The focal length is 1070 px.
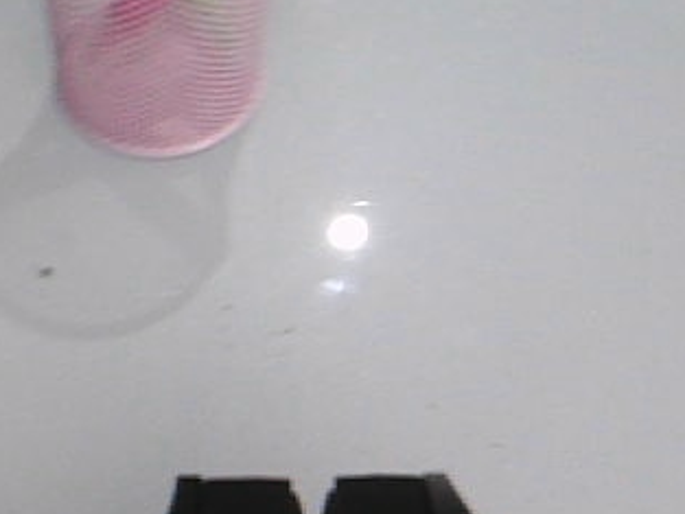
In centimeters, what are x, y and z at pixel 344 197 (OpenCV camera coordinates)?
(0.1, -2.2, 40.3)

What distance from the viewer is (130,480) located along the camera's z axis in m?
0.338

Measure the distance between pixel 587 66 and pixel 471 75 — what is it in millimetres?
49

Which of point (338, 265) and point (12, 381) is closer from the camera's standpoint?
point (12, 381)

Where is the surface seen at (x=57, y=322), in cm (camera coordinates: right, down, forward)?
(-9.7, 2.2, 36.4)

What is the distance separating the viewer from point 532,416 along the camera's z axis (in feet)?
1.196

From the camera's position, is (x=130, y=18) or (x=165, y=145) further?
(x=165, y=145)

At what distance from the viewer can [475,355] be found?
0.374 m

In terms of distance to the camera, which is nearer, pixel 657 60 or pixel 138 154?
pixel 138 154

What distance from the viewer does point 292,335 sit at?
37.0 cm

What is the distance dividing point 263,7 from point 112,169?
8.2 cm

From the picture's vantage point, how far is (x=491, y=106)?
43.3 cm

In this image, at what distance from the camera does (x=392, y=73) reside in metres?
0.437

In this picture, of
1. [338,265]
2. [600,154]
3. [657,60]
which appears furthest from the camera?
[657,60]

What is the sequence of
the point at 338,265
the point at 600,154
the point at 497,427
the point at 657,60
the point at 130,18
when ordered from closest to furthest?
the point at 130,18 < the point at 497,427 < the point at 338,265 < the point at 600,154 < the point at 657,60

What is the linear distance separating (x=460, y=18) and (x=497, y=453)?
19.3 cm

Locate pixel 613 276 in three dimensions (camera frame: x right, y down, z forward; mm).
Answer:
(98, 7, 397)

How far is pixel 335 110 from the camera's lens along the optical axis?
0.424 m

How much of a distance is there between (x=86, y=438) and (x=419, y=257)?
0.134 meters

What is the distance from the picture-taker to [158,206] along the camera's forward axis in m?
0.392

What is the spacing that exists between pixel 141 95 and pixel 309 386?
0.382ft

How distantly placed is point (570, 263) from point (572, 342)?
0.106 feet

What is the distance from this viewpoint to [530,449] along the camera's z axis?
0.358m
